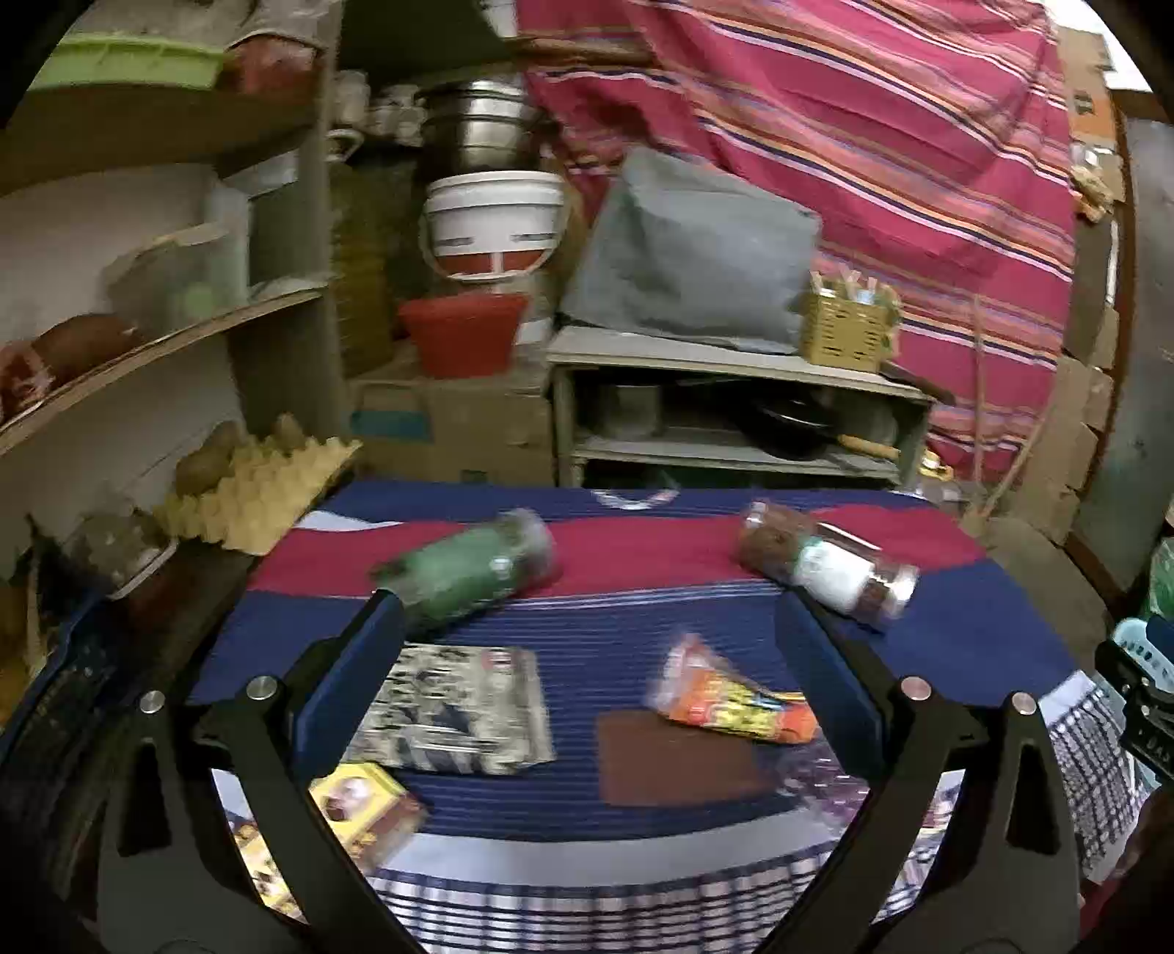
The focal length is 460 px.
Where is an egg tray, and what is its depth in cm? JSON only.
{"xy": [257, 492], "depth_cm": 54.2}
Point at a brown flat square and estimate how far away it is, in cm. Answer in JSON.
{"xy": [678, 752], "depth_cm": 20.7}
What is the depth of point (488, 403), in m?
0.668
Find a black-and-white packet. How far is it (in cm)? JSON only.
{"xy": [459, 708], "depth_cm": 22.4}
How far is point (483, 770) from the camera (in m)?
0.191
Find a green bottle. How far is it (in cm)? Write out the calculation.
Position in the image: (469, 561)
Edge pixels: (451, 535), (484, 609)
Span in pixels = √((484 - 451)² + (609 - 535)²) = 81 px
Physical span ≈ 5.7 cm
Distance = focal length · physical span / span in pixels = 460 · 5.7 / 81 = 32.4 cm
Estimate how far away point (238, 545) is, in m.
0.463
